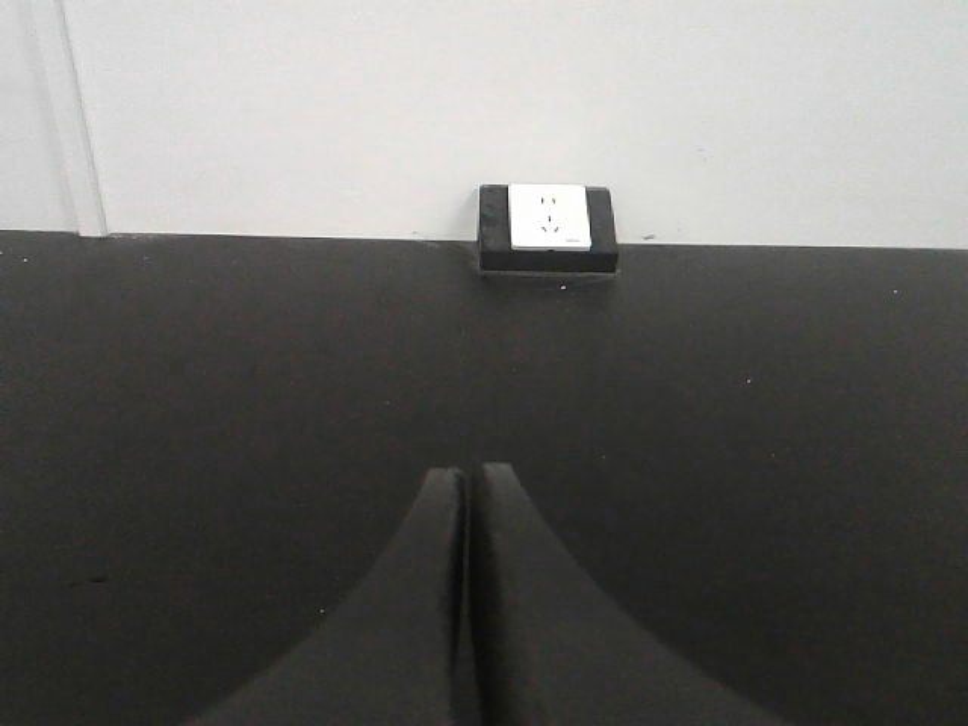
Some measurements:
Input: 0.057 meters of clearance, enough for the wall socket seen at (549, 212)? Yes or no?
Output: no
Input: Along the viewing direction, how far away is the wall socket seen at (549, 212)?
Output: around 31.6 inches
